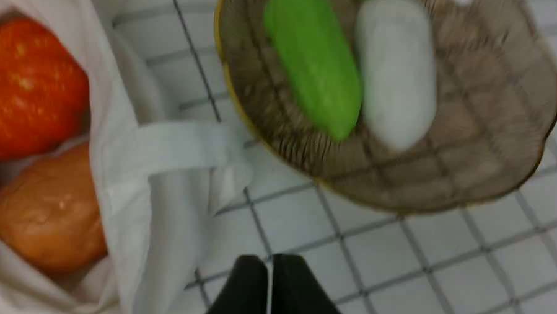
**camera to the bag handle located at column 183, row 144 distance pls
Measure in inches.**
10.4 inches

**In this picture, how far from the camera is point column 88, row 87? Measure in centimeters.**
28.5 centimeters

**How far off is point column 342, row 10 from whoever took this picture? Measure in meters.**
0.425 meters

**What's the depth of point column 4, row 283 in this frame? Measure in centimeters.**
25.0 centimeters

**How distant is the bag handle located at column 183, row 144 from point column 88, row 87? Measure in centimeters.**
6.4 centimeters

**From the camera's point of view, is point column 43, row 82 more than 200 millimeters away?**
yes

